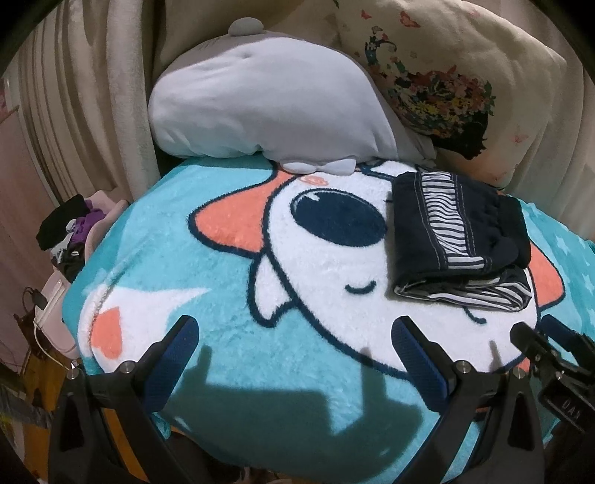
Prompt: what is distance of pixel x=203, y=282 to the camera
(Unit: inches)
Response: 7.1

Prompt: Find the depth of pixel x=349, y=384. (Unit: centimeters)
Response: 12.8

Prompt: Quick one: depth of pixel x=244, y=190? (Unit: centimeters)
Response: 26.9

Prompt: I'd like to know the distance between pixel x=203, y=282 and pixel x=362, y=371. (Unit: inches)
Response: 5.5

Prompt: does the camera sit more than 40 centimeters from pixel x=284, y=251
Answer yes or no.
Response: No.

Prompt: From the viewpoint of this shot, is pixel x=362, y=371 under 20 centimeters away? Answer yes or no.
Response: Yes.

